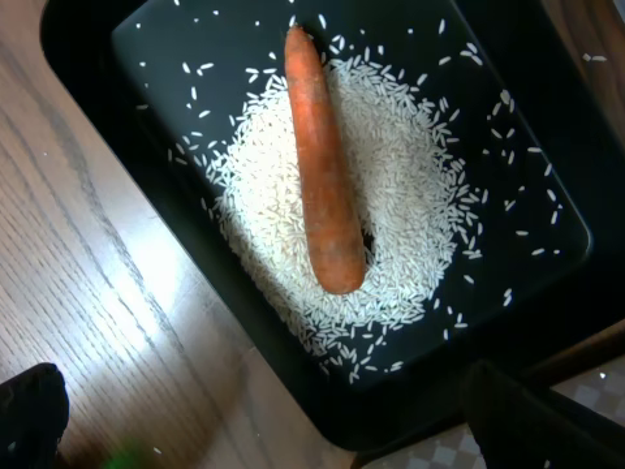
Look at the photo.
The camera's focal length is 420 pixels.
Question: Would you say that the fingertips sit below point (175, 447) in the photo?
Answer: no

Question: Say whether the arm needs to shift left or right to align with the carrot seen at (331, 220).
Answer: right

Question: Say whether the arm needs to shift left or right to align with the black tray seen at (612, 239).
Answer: right

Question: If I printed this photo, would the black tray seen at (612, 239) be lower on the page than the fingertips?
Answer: no

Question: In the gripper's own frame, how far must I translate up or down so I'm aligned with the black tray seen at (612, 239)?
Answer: 0.9 in down

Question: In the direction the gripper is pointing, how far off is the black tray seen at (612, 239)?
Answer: 4.8 in

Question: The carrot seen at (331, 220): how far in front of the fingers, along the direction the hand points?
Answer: 4.8 in

